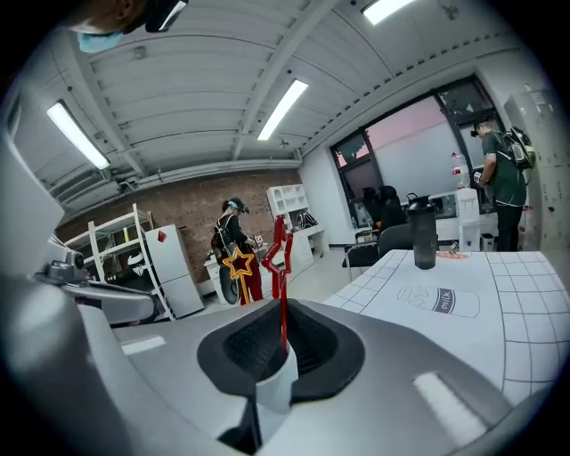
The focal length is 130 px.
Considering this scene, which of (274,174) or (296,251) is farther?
(274,174)

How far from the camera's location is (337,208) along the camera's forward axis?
122.22 inches

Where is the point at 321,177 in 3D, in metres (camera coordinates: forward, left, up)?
(3.211, -0.897, 1.371)

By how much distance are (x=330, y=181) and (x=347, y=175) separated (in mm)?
457

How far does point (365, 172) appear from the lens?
8.403 feet

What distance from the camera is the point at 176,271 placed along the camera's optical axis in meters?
1.75

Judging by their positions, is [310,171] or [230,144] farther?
[310,171]

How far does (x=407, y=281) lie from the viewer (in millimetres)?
283

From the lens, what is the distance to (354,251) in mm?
1323

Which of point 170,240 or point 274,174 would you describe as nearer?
point 170,240

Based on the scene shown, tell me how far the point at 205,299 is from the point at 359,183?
13.702 ft

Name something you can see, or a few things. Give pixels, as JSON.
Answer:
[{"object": "black bottle", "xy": [424, 233]}, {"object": "thin red star stick", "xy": [283, 294]}, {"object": "orange star stick", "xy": [240, 264]}]

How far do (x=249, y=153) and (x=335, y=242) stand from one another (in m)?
3.10

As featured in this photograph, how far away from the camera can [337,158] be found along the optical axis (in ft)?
9.78

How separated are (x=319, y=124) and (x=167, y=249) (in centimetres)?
372.0

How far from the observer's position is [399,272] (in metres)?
0.34

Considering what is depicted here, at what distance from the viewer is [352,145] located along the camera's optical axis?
2.58 meters

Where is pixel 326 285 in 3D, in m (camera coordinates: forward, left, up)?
(1.821, -0.587, -0.772)
